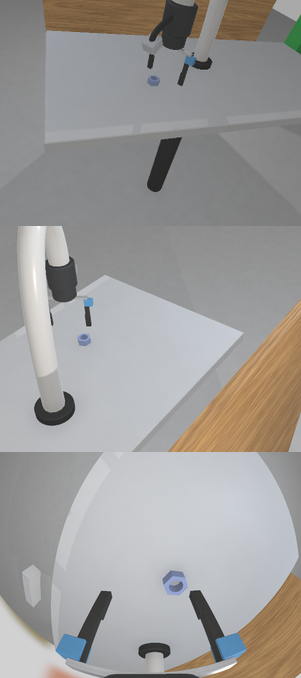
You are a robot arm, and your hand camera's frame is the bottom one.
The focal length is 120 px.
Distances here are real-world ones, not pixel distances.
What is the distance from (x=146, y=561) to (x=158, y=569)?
0.022 meters

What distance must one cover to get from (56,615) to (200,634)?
390 mm

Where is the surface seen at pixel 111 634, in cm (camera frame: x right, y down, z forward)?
(-9.9, 17.5, 25.0)

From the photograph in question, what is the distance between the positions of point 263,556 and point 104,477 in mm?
302

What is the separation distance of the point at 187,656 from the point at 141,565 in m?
0.383

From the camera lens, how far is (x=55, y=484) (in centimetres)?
70.0

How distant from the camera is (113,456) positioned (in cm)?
10.2

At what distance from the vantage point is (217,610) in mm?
213

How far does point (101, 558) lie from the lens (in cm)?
16.4

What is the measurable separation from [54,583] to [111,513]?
18.9 cm

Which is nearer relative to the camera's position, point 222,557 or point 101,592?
point 101,592

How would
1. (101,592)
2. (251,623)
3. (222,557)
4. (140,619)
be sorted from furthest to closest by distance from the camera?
(251,623) → (140,619) → (222,557) → (101,592)

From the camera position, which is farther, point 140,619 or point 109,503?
point 140,619

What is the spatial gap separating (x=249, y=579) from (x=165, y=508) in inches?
8.33

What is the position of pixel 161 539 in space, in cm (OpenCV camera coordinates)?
(1.4, -3.4, 15.2)

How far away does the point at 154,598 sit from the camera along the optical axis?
19.4cm

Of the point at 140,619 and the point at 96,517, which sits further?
the point at 140,619

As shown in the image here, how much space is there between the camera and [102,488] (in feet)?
0.401

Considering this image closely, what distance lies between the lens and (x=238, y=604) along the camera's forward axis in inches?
8.26

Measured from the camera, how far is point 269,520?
0.422 feet

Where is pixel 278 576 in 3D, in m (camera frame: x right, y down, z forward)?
(0.344, 0.031, 0.181)

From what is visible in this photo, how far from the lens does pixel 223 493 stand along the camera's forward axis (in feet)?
0.398

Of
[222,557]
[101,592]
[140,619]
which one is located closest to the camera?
[101,592]
